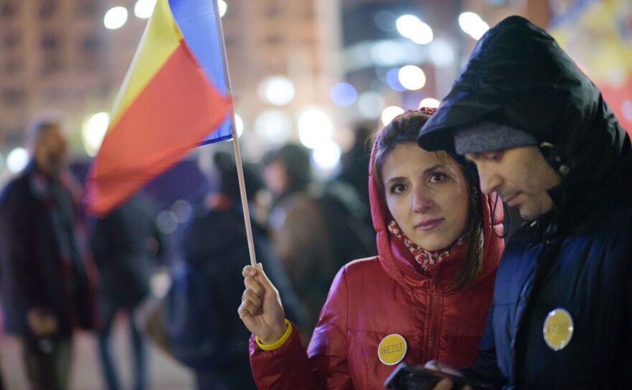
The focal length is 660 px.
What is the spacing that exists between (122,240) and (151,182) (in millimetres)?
10032

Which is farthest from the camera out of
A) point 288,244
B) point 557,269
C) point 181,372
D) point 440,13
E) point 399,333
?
point 440,13

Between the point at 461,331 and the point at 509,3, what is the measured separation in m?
8.93

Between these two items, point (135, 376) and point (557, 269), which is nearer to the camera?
point (557, 269)

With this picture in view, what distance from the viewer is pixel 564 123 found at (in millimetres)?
1886

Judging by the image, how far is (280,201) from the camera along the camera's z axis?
718 cm

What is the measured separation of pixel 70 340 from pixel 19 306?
0.57 metres

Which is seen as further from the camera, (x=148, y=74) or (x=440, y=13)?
(x=440, y=13)

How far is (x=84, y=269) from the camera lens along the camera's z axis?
240 inches

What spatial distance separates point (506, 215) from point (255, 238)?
105 inches

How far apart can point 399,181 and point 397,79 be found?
24.9 metres

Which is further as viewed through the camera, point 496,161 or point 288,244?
point 288,244

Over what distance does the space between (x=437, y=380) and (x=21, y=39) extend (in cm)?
8622

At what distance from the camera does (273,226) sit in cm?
760

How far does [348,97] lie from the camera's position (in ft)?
249

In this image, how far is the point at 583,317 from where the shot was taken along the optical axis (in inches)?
71.2

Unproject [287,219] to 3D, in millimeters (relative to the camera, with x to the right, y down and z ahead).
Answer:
(-271, 227, 6195)

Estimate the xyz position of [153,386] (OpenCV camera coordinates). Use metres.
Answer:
(-1.88, 2.23, 7.62)

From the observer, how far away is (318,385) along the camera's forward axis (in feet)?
8.41

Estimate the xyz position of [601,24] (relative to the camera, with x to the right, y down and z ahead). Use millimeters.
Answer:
(2291, -1367, 5266)

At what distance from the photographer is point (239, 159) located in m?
2.55

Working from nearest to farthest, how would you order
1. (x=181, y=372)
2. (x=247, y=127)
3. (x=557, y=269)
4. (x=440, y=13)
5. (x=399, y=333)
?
(x=557, y=269), (x=399, y=333), (x=181, y=372), (x=440, y=13), (x=247, y=127)

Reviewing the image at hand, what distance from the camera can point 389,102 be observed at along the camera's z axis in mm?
27234
